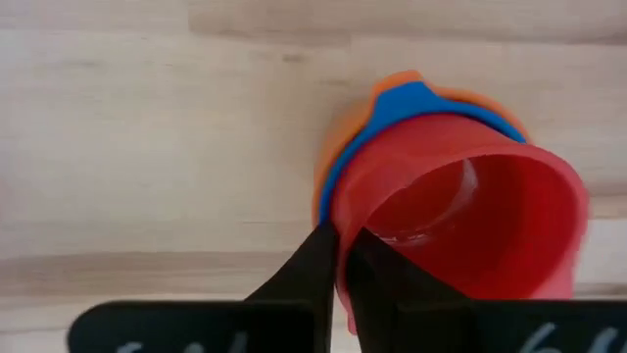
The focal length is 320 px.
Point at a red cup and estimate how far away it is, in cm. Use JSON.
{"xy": [471, 199], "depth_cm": 13.6}
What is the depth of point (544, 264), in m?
0.11
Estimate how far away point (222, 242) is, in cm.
17.2
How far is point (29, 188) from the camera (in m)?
0.16
